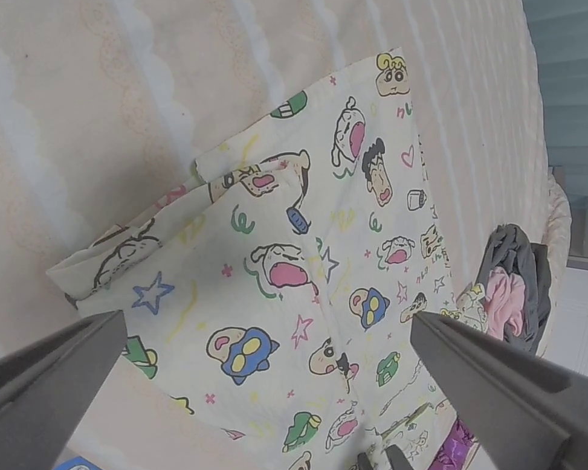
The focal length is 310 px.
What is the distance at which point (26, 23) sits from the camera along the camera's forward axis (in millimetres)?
95

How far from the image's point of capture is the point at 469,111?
426 millimetres

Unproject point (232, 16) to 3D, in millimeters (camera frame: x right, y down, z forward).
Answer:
(-38, -139, 166)

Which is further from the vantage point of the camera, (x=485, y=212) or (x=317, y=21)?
(x=485, y=212)

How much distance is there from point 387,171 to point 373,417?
0.973ft

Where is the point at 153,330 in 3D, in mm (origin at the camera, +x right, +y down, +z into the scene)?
(-75, 55, 162)

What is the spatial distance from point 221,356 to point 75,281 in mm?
110

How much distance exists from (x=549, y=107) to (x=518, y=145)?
862mm

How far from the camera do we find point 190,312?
6.79 inches

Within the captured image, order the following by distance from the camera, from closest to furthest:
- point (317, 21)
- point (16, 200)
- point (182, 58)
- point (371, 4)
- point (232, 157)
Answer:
point (16, 200), point (182, 58), point (232, 157), point (317, 21), point (371, 4)

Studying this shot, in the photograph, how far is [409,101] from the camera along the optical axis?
0.289m

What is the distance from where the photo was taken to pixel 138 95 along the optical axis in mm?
142

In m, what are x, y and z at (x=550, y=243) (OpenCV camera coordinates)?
(0.929, 0.074, 0.979)

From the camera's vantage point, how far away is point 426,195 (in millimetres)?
343

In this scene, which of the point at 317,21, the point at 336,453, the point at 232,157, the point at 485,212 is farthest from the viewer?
the point at 485,212

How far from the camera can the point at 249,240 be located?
0.198 m

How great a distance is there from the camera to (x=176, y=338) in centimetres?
17.4

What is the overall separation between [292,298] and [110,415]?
143 mm

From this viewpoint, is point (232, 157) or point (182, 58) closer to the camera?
point (182, 58)

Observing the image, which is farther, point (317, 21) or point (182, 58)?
point (317, 21)

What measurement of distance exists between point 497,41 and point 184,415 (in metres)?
0.798

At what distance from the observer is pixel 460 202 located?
1.428ft

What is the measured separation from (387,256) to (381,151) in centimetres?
10.4
